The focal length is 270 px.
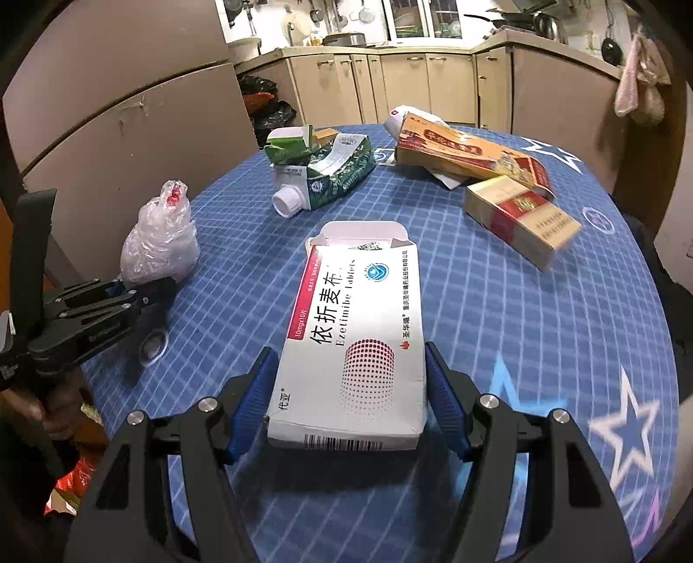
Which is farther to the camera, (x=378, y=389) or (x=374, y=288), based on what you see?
(x=374, y=288)

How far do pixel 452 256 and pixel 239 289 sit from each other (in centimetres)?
15.5

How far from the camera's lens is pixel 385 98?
190.8cm

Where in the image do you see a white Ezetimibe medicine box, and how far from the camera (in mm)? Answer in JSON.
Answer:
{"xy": [359, 328], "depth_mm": 117}

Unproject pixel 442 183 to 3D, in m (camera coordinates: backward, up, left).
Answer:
(-0.239, 0.102, -0.093)

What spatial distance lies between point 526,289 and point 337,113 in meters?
1.35

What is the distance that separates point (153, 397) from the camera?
0.438 feet

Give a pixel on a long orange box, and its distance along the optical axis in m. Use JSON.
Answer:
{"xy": [468, 151], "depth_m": 0.214}

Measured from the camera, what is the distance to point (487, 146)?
21.5 centimetres

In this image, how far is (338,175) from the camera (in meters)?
0.25

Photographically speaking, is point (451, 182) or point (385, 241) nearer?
point (385, 241)

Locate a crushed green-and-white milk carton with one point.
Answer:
(325,169)

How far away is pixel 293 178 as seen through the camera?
0.22 m

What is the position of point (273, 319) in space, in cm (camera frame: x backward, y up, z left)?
(-16.1, -2.1, 4.8)

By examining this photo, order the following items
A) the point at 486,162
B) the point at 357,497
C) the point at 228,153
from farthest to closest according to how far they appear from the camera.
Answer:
the point at 228,153 > the point at 486,162 > the point at 357,497

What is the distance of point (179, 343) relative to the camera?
161mm

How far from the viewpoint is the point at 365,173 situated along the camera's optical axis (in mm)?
266

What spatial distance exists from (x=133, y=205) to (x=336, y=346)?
0.52m

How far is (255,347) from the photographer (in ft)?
0.49

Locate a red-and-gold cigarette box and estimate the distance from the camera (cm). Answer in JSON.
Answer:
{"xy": [519, 216], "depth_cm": 15.4}

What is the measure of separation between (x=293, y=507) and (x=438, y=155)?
10.76 inches
